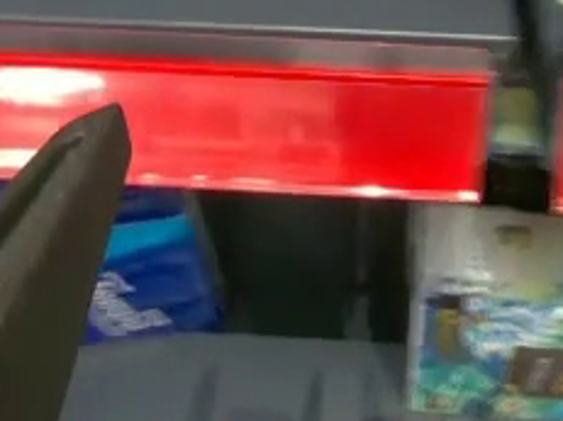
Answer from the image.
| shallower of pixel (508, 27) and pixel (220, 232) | pixel (508, 27) |
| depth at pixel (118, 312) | 606 mm |
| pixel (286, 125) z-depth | 231 mm |
